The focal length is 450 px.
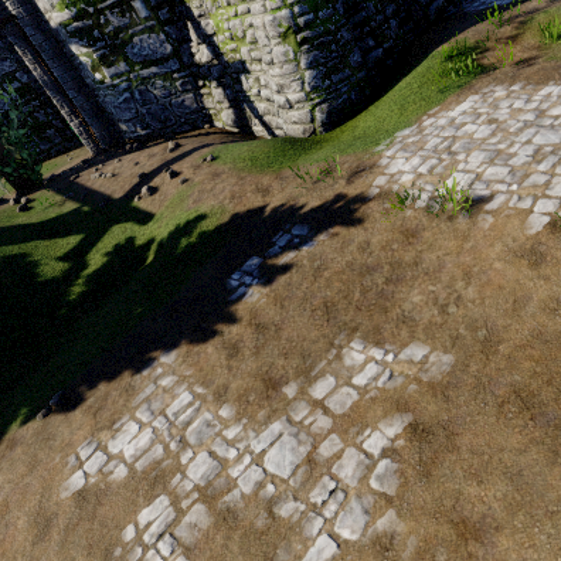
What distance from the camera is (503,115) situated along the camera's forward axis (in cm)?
703

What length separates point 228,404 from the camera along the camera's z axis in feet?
18.2

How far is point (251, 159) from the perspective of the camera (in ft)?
34.0

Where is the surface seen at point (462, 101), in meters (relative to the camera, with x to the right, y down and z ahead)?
(3.45, -3.37, 8.10)

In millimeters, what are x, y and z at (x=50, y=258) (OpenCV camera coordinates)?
(-5143, -505, 11294)

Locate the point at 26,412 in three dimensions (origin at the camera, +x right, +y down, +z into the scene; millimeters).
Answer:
(-3662, 1955, 7332)

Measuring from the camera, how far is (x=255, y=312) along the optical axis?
21.5 ft

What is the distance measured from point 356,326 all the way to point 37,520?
166 inches

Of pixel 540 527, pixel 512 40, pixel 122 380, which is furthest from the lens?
pixel 512 40

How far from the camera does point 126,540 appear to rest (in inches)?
189

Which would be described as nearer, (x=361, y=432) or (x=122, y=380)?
(x=361, y=432)

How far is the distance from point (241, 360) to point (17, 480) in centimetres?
310

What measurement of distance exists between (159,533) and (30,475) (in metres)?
2.41

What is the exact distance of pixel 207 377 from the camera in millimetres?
6060

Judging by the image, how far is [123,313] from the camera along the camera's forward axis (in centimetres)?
847

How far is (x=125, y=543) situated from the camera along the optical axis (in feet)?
15.7

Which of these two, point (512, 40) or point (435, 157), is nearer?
point (435, 157)

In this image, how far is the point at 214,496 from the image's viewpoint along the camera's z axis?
4687 millimetres

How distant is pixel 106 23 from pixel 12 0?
324 cm

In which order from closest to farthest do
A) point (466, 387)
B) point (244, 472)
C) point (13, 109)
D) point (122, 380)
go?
point (466, 387) → point (244, 472) → point (122, 380) → point (13, 109)

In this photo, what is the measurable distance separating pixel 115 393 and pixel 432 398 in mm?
4440

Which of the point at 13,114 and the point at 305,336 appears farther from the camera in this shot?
the point at 13,114

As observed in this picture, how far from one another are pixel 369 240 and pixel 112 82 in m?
11.8
